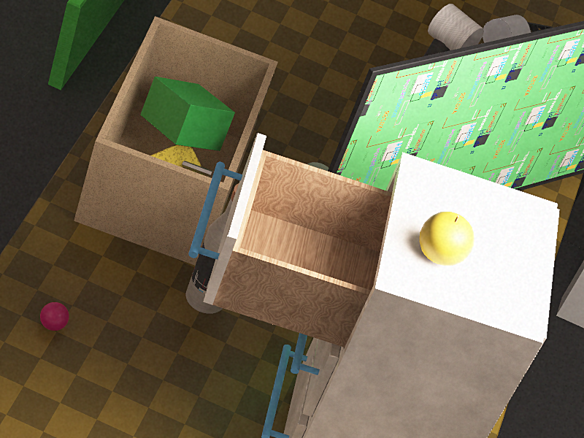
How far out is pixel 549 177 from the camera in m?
2.754

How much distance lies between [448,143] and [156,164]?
0.412m

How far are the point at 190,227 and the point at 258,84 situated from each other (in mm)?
294

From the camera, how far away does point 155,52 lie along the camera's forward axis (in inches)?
108.35

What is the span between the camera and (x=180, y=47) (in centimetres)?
273.4

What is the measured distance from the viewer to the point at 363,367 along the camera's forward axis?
84.99 inches

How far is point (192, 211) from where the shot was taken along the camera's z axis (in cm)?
255.5

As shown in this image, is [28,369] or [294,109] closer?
[28,369]

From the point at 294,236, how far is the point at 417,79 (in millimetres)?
267

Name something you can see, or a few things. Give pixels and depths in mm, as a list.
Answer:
- ball (54, 316): 2449 mm

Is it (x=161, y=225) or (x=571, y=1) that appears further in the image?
(x=571, y=1)

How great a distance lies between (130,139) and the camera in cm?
276.5

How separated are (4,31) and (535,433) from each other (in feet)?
4.907

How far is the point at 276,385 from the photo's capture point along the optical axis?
240.6 cm

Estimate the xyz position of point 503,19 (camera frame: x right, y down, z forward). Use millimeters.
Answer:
(350, -331, 2953)

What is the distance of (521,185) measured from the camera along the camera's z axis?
2.725 m

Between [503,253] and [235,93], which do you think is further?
[235,93]

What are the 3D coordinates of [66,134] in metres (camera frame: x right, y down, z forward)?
(-0.493, -0.184, 3.889)
